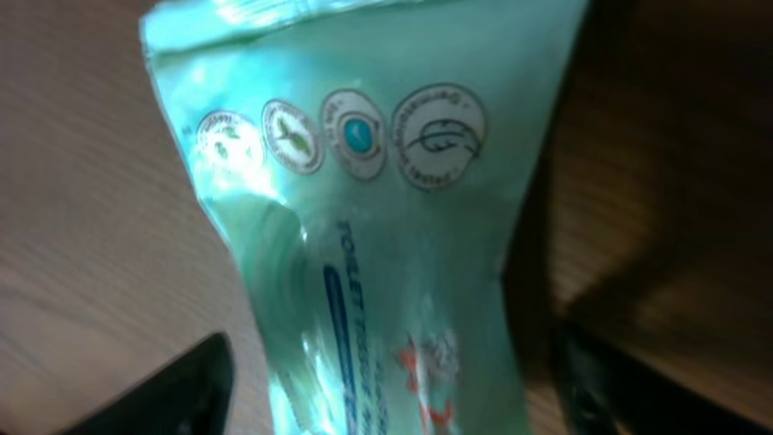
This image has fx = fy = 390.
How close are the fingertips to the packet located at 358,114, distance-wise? Distance is 2.3 in.
